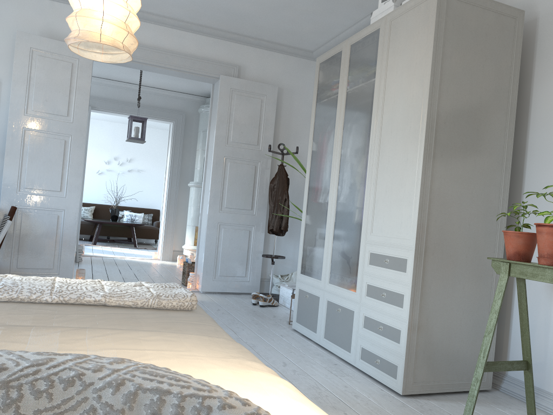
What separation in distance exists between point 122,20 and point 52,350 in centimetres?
188

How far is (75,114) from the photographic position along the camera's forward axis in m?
4.60

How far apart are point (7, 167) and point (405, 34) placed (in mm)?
3594

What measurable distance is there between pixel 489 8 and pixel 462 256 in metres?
1.38

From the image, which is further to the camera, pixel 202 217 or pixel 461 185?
pixel 202 217

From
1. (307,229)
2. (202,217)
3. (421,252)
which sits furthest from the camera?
(307,229)

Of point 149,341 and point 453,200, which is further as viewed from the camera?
point 453,200

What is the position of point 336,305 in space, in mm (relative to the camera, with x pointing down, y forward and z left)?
(595, 3212, -400)

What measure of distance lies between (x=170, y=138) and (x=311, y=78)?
330 cm

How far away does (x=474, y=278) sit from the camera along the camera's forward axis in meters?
2.66

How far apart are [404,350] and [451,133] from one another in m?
1.18

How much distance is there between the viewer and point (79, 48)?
243cm

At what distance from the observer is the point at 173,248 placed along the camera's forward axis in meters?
8.09

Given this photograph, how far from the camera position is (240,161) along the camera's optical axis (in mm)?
5236

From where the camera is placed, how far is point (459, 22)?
257cm

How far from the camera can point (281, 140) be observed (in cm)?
549

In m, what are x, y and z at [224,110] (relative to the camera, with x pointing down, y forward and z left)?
(-1.14, 5.14, 0.56)

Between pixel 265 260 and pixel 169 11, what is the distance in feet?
9.18

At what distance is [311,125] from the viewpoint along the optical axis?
3809mm

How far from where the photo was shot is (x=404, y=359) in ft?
8.18

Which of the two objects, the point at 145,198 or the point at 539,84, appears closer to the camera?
the point at 539,84

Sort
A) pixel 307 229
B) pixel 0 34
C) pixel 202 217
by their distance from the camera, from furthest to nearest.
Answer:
1. pixel 307 229
2. pixel 202 217
3. pixel 0 34

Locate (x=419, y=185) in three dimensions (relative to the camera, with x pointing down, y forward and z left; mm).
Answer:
(-163, 2502, -749)
